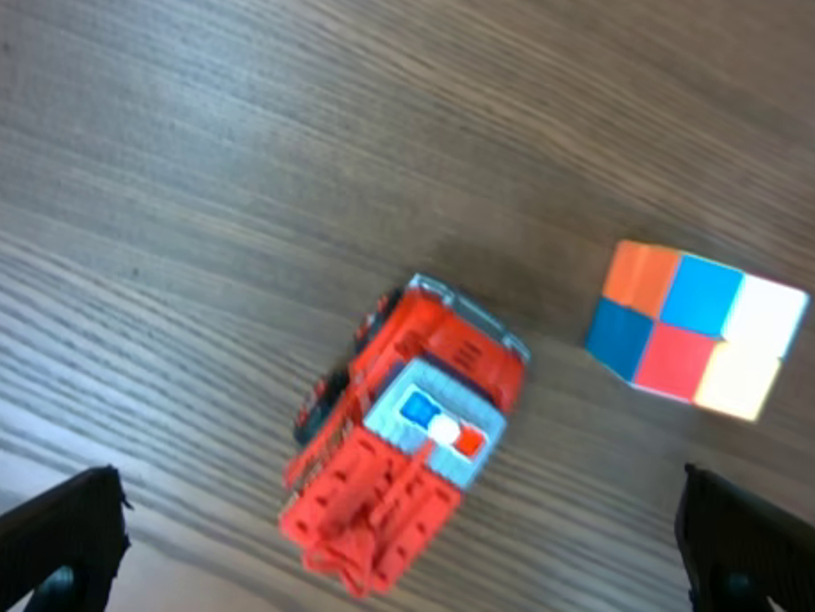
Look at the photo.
Query: If the image were spun a whole turn in its own plane, would the red truck lie to the right or left of the multicoloured cube @ [694, 320]?
Result: left
Query: If the image is rotated 180 degrees, which side of the multicoloured cube @ [694, 320] does the red truck end up on: right or left?
Result: right
